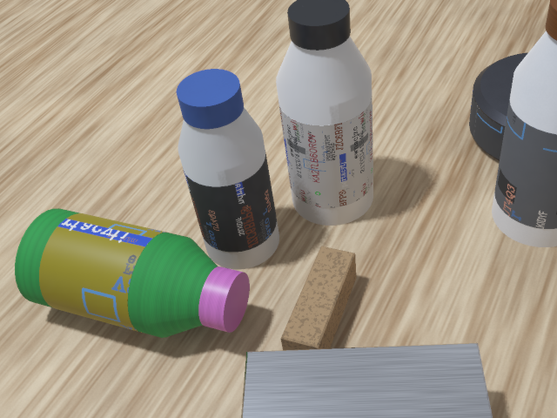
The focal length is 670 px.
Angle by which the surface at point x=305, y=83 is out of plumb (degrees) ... 25
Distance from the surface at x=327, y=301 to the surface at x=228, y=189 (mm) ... 74
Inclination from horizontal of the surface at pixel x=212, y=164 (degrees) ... 68
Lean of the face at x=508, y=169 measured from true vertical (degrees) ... 0
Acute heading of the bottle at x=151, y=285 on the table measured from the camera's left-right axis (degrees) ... 21
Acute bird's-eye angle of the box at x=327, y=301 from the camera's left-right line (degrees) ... 69
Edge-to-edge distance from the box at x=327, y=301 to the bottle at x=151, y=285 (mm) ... 27
